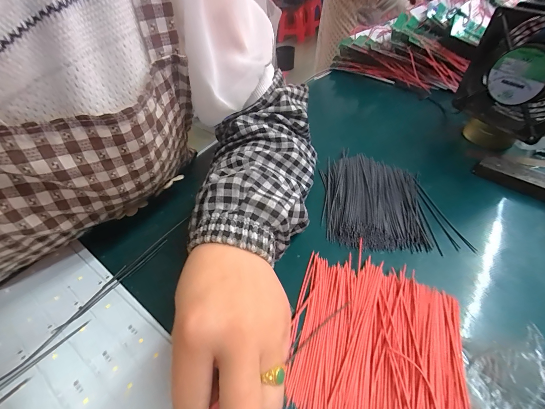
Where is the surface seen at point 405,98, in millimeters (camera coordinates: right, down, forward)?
(255, -203, 488)

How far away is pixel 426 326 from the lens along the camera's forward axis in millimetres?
190

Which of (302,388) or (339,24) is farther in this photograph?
(339,24)

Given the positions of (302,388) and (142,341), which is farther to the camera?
(142,341)

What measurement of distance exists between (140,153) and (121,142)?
17 millimetres

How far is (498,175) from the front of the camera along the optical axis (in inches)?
11.74

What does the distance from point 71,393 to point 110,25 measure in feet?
0.828

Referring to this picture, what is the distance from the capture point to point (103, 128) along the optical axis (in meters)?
0.168

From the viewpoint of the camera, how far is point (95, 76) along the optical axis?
0.538 feet

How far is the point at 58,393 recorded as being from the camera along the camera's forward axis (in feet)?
0.599

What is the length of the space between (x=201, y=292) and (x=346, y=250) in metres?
0.158

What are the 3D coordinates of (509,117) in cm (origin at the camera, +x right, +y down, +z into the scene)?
(30.7, -11.2, 32.9)

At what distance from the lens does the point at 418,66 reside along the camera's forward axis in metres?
0.467

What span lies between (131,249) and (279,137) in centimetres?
19.7

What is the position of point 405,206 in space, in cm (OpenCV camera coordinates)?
(14.9, 0.3, 28.4)

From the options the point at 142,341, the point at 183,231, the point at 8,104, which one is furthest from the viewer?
the point at 183,231

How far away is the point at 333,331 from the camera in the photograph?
0.652ft

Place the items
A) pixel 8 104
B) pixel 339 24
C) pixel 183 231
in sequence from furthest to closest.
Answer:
pixel 339 24
pixel 183 231
pixel 8 104

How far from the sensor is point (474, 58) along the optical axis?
35.0cm

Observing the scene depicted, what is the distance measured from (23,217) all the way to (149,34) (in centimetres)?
15.3

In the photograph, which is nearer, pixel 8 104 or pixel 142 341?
pixel 8 104

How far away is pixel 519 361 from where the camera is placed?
16.7 centimetres

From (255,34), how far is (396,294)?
0.903 ft
